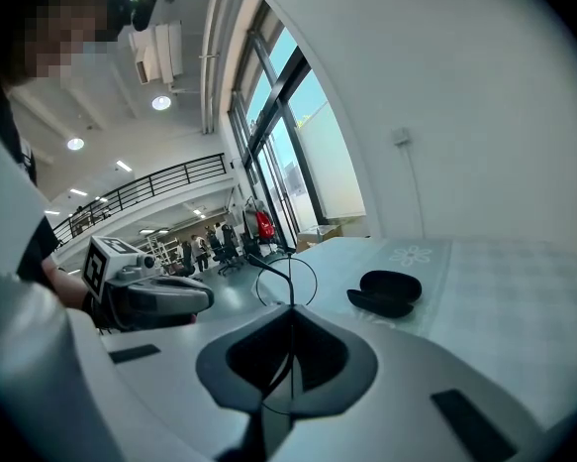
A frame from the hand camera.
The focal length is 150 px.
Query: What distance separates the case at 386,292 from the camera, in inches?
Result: approx. 12.7 in
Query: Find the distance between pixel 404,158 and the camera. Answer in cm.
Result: approx. 64.4 cm
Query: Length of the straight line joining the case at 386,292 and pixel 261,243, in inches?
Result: approx. 121.6 in
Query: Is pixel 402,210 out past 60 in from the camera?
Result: no
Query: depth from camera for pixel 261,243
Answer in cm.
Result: approx. 329.1 cm
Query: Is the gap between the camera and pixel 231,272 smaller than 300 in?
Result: yes
